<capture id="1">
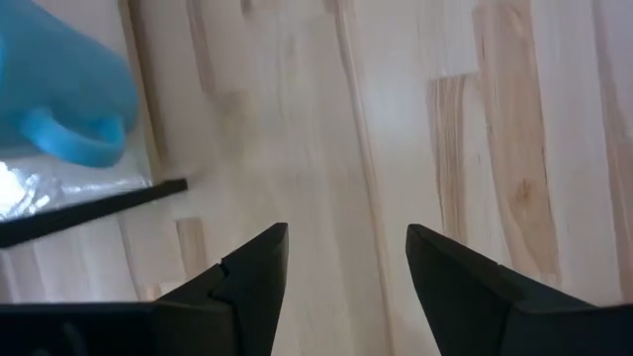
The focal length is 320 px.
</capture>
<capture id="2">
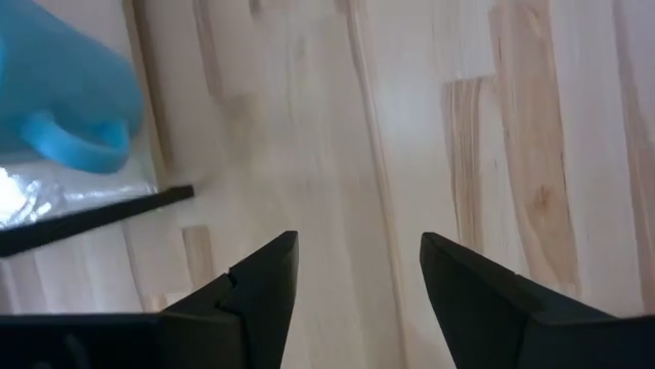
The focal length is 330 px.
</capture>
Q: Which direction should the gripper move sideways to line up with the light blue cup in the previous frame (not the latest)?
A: left
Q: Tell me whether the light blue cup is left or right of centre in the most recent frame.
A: left
